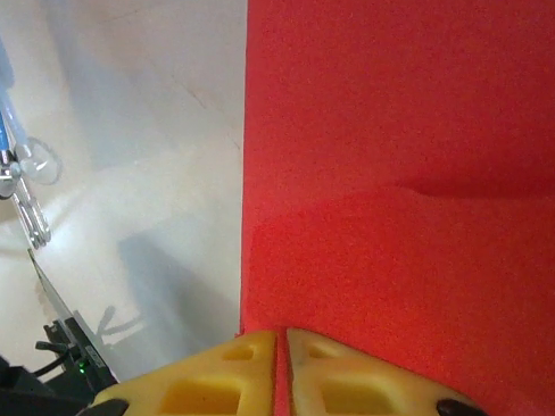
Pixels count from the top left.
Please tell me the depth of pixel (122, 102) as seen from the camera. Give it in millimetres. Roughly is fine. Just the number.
132
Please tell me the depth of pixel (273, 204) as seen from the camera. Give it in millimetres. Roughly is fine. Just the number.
83
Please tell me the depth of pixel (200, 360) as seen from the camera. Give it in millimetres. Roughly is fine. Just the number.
77
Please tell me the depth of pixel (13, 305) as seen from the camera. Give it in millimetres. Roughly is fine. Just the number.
670
